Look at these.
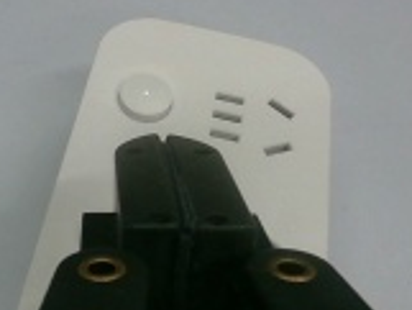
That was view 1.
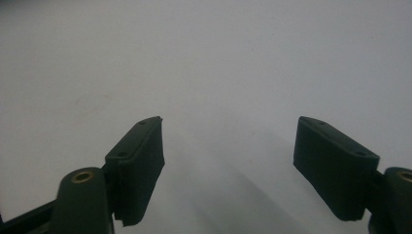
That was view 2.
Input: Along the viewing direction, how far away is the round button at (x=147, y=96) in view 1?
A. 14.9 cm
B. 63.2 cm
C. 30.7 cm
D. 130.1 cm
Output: A.
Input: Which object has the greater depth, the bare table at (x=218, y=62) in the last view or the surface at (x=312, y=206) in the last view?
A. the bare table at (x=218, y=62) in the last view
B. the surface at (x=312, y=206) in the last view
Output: A.
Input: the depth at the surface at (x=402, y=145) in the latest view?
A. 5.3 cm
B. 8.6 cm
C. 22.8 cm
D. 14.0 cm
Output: D.
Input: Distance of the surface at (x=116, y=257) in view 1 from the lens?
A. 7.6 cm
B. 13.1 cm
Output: A.
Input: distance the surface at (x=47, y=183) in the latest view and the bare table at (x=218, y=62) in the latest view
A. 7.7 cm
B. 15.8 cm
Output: B.
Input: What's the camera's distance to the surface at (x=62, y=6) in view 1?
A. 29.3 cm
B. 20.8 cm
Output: B.
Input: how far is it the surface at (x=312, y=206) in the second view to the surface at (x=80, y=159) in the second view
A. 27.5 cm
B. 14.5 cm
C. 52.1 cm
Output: B.
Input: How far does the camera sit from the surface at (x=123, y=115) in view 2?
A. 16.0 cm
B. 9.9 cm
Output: A.
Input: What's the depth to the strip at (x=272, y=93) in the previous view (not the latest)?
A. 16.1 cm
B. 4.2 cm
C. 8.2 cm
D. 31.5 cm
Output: A.
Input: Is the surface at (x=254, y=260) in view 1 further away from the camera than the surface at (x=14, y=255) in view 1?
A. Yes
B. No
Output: B.
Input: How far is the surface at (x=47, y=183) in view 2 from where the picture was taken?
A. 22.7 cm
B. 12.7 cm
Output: B.
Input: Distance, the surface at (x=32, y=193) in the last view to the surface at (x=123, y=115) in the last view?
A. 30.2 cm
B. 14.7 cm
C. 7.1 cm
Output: C.
